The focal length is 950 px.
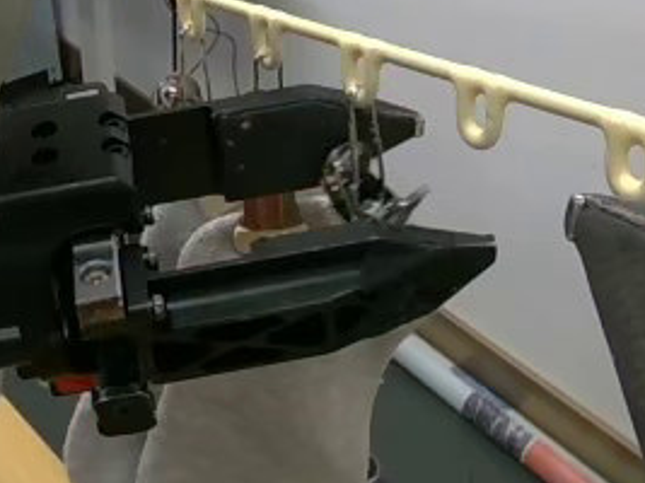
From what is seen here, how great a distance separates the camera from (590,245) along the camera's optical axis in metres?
0.111

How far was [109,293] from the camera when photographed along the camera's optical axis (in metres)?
0.170

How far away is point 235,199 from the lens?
0.766 feet

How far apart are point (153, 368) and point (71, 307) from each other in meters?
0.020

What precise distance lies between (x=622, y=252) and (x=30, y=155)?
0.122 m

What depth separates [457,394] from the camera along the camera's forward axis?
50.74 inches

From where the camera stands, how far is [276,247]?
0.185 meters

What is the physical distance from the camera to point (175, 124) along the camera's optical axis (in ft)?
0.734

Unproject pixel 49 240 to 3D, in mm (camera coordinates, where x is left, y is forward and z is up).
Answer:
(52, 177, 0)

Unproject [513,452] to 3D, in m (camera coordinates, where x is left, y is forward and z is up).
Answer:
(-0.231, 1.259, -0.260)

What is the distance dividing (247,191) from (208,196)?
0.72 inches

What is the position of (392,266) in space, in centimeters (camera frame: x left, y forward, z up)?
(-1.3, 18.3, -0.5)

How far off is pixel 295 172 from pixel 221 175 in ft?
0.060

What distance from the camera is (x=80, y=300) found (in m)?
0.170

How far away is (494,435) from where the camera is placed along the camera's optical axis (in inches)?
50.05

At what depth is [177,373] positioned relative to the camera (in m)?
0.184
